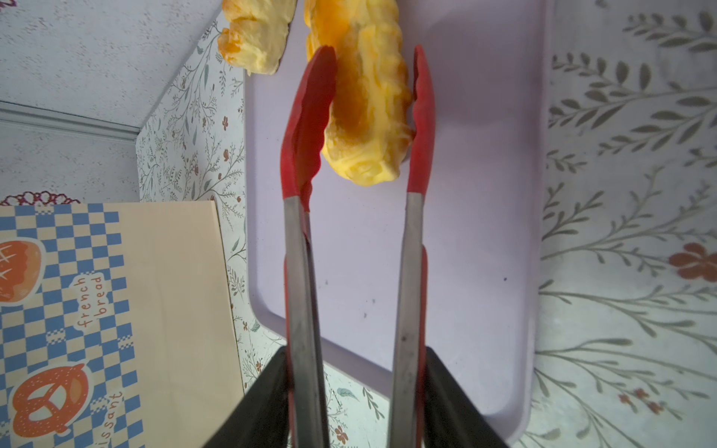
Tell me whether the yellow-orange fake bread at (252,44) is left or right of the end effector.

left

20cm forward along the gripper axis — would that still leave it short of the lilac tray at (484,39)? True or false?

false

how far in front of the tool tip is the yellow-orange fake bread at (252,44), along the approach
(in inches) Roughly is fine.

approx. 8in

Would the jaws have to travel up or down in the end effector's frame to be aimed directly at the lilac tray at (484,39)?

up

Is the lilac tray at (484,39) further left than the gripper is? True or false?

false

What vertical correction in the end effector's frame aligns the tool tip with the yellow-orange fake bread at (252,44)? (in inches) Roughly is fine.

up by 5in

